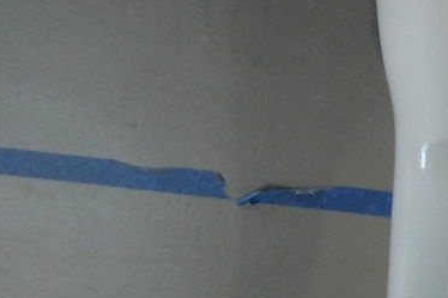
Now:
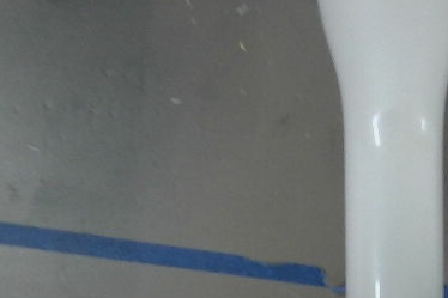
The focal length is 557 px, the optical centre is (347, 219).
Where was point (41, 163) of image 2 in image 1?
out of view
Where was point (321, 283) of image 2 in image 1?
[220, 193]
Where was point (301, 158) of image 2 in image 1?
[165, 22]
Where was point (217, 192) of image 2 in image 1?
[68, 75]
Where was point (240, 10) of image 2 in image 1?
out of view
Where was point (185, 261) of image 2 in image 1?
[47, 169]
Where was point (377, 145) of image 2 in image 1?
moved
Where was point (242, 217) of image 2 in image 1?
[105, 108]
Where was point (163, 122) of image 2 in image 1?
out of view
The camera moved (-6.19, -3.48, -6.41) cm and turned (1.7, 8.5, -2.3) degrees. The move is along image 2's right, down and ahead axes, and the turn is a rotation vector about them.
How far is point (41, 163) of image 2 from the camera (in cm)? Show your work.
Same point in image 1: out of view, so can't triangulate
Depth ≈ 22.0 cm
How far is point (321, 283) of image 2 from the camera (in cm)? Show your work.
Same point in image 1: (220, 193)
Lens distortion: small
With the camera's turn undone = (220, 193) rotated by (-1.7, -8.5, 2.3) degrees = (130, 202)
Shift in x = 130 - 321 = -191 px
Pixels from centre = 130 - 347 = -217 px
Depth = (focal length × move right - pixels from centre × move ahead) / shift = (557 × (-6.19) - (-217) × (-6.41)) / (-191) = (-3447.83 - 1390.97) / (-191) = -4838.8 / (-191) = 25.3 cm
